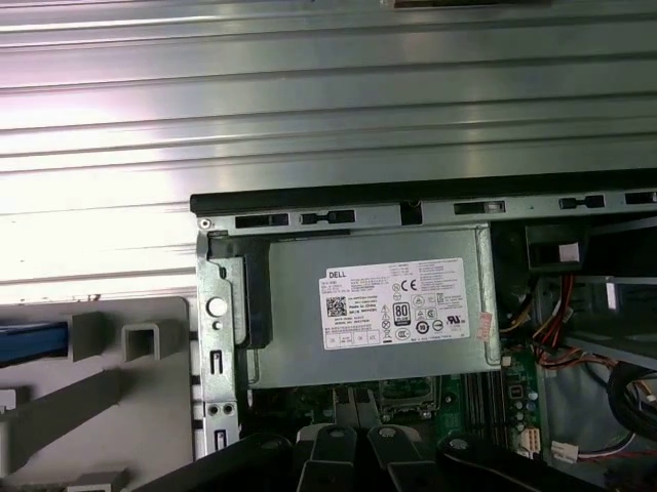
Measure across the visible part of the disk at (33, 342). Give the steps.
Physical span ~ 2.6 cm
Endpoints: (32, 324), (35, 360)
Span in the image = sqrt((35 - 32)**2 + (360 - 324)**2) = 36 px
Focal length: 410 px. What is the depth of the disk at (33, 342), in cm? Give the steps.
Depth = focal length * physical span / span in the image = 410 * 2.6 / 36 = 29.6 cm
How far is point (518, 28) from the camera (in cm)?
39.0
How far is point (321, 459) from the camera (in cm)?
9.5
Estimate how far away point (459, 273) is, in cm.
21.6
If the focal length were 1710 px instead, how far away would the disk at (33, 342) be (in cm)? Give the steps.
Depth = focal length * physical span / span in the image = 1710 * 2.6 / 36 = 123.5 cm
